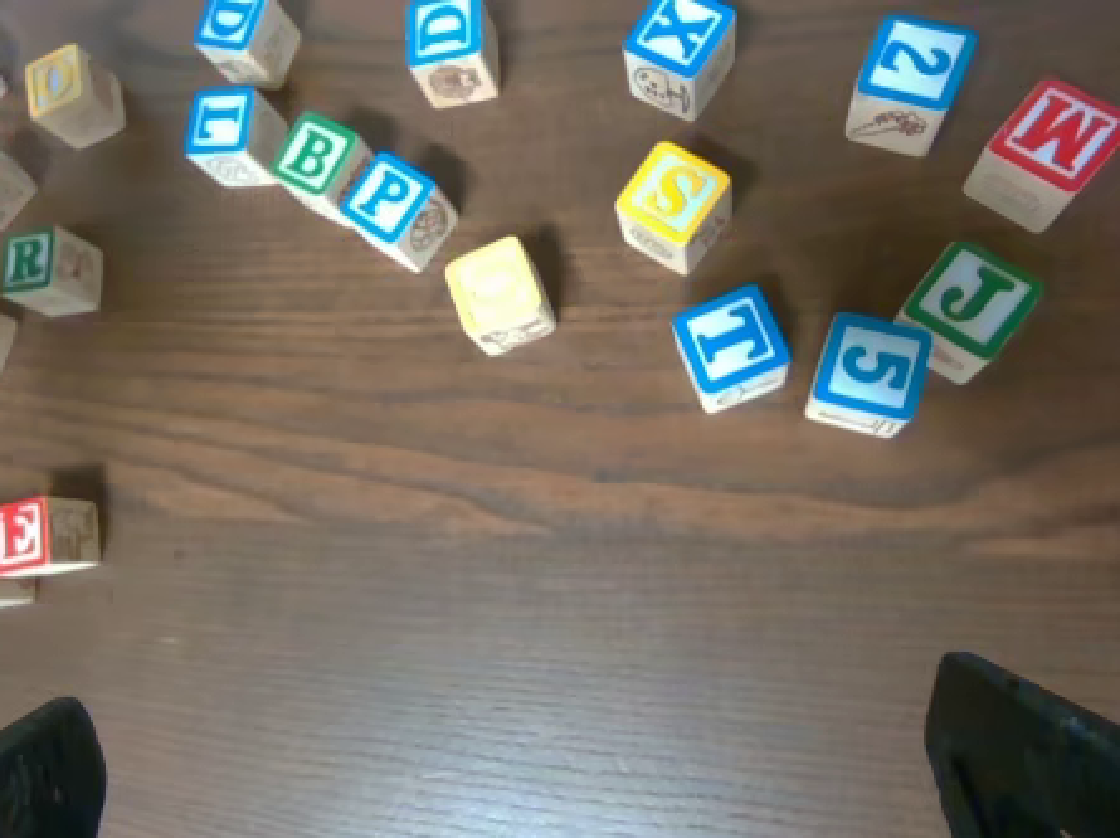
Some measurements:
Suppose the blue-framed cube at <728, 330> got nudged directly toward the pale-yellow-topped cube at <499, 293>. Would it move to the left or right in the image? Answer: Left.
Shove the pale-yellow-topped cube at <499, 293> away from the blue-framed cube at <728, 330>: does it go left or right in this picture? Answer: Left.
